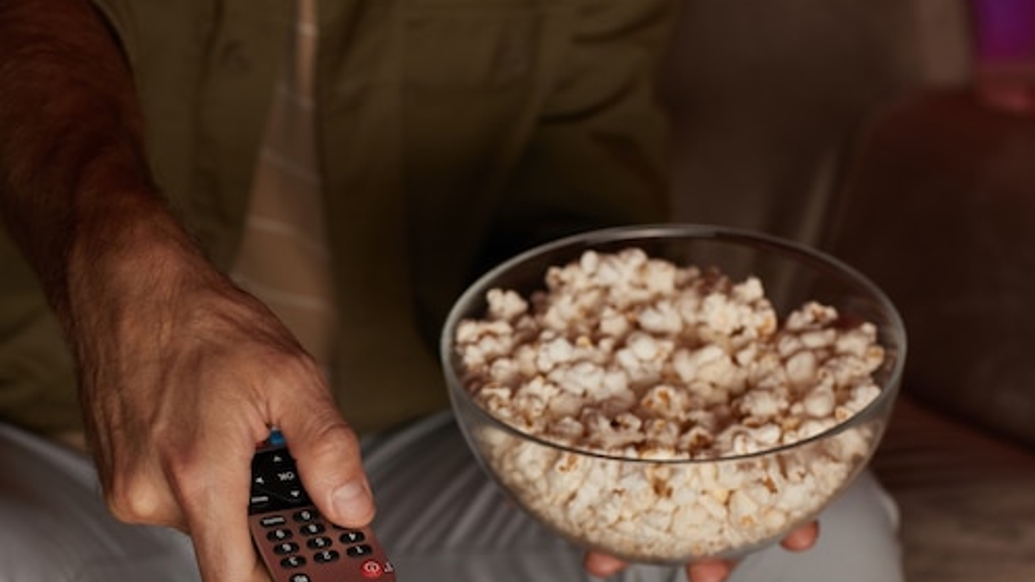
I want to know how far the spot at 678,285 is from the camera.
That's 1.60 m.
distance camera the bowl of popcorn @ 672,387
It's roughly 1.52 m from the lens.
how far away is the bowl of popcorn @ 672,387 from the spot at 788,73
That's roughly 0.73 m.
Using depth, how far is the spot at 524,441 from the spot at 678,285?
I'd say 0.16 m.
